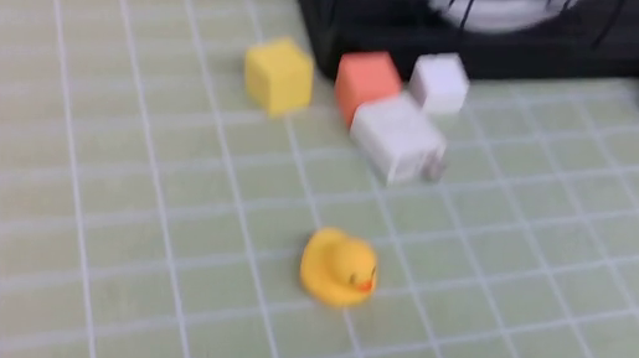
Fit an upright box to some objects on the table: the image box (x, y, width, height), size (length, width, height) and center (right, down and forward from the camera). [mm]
yellow rubber duck: [300, 228, 77, 79]; [52, 34, 40]; [8, 55, 442] mm
white cube: [350, 93, 97, 90]; [61, 46, 28]; [55, -23, 531] mm

